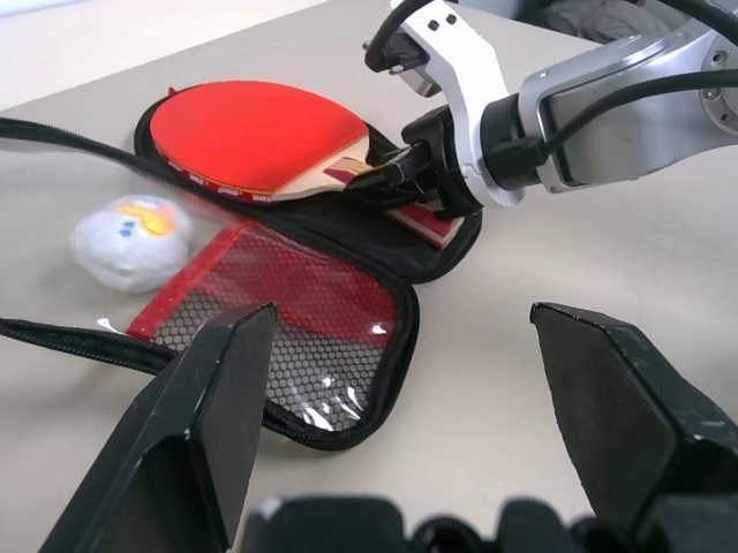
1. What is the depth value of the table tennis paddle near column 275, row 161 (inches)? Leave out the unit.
12.6
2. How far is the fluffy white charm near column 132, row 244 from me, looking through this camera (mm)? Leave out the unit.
230
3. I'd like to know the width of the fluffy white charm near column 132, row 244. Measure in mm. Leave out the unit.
57
